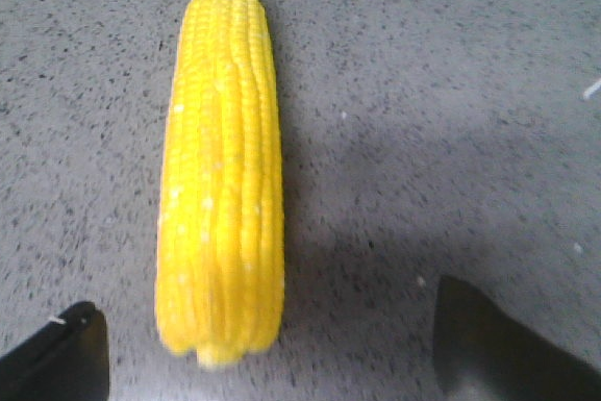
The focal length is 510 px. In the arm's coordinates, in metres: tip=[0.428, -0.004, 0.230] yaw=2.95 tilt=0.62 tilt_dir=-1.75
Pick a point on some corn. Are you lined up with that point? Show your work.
Corn: pixel (220, 246)
Going straight down, the gripper lands at: (279, 335)
Gap right in the image ≈ -0.022 m
Gap up in the image ≈ 0.032 m
Image right, in the arm's axes = (cos(yaw), sin(yaw)) = (cos(2.95), sin(2.95)) = (-0.982, 0.190)
Image up, in the arm's axes = (-sin(yaw), cos(yaw)) = (-0.190, -0.982)
Move = gap right × image right + gap up × image up = -0.022 × (-0.982, 0.190) + 0.032 × (-0.190, -0.982) = (0.016, -0.036) m
Target = tip + move = (0.428, -0.004) + (0.016, -0.036) = (0.444, -0.040) m
Length of the move = √(0.016² + (-0.036)²) = 0.039 m
Lined up (within 0.02 m)? 0.039 ≥ 0.02, so no
